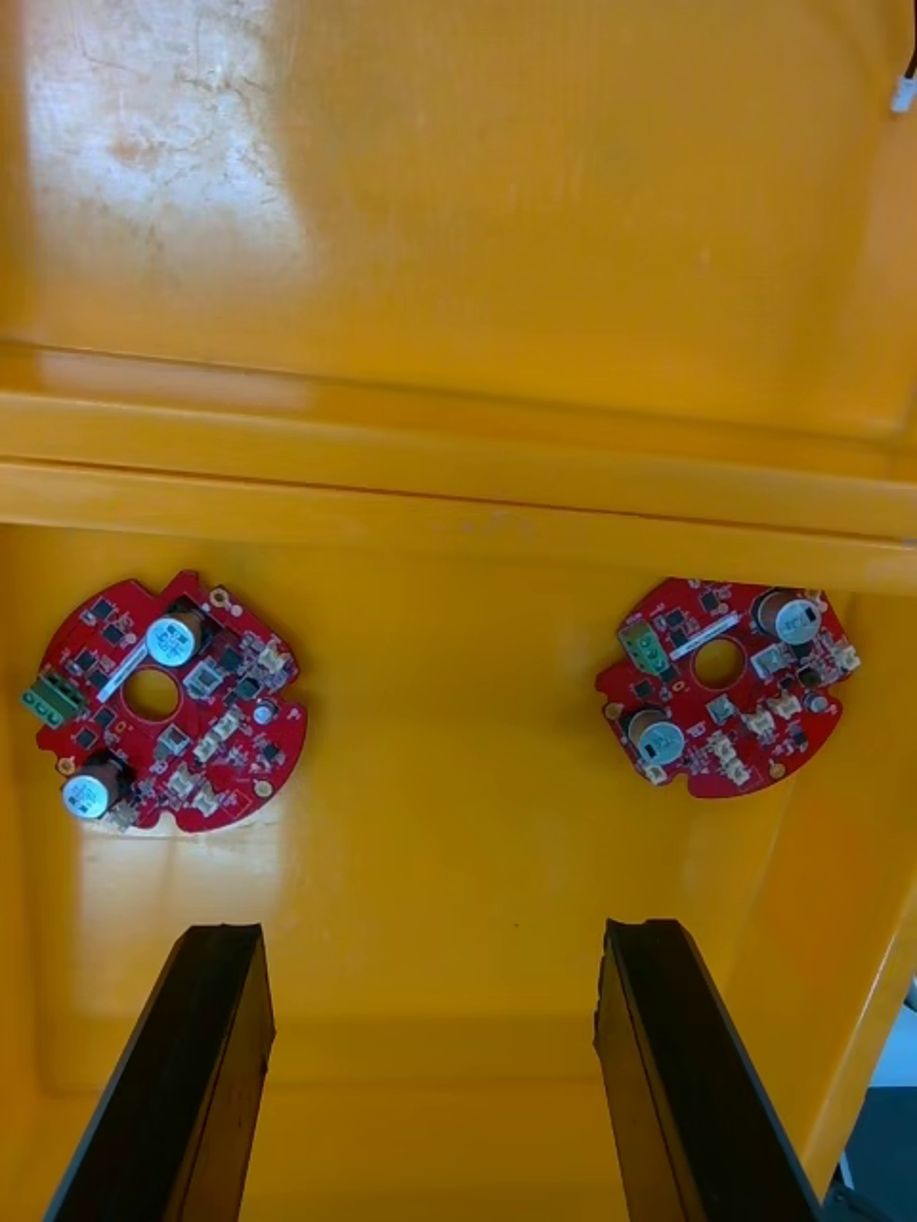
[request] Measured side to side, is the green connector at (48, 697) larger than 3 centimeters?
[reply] No
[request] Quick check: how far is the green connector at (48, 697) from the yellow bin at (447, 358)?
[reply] A string stretched from the green connector at (48, 697) to the yellow bin at (447, 358) would measure 16.9 centimeters.
